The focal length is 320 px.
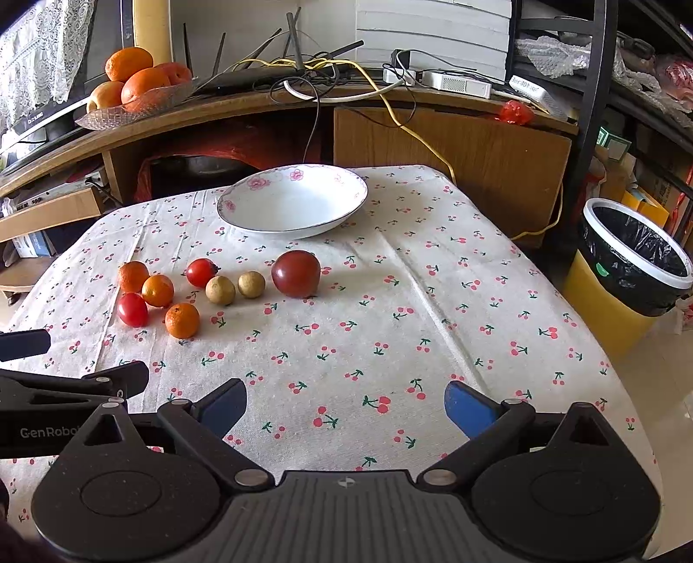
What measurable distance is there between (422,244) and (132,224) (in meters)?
0.403

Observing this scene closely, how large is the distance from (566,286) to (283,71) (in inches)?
26.70

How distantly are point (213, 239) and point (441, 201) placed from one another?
29.7 centimetres

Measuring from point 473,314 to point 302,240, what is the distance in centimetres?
19.6

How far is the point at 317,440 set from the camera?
0.188m

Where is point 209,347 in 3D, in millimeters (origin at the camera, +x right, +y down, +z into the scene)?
(-111, 33, 242)

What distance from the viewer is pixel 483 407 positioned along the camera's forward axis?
98 mm

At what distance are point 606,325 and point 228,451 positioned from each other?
22.78 inches

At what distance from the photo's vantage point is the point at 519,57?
1.831 feet

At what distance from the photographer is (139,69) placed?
0.353m

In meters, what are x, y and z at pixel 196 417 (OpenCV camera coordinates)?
(-0.045, 0.034, 0.086)

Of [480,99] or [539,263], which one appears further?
[539,263]

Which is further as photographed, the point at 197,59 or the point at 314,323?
the point at 197,59

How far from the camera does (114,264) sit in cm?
31.8

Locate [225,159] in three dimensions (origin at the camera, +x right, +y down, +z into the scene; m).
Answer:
(-0.223, -0.268, 0.517)

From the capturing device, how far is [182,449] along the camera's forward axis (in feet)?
0.215

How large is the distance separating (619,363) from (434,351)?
0.463 metres

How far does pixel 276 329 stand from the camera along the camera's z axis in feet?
0.843

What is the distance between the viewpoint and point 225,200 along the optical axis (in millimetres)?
368

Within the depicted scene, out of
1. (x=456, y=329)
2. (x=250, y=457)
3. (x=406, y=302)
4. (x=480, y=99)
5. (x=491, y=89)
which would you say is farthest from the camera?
(x=491, y=89)

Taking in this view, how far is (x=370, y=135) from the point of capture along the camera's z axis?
1.482ft

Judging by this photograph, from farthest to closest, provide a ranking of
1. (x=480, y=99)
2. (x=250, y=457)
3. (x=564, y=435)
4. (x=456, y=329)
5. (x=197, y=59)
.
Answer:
(x=197, y=59), (x=480, y=99), (x=456, y=329), (x=250, y=457), (x=564, y=435)
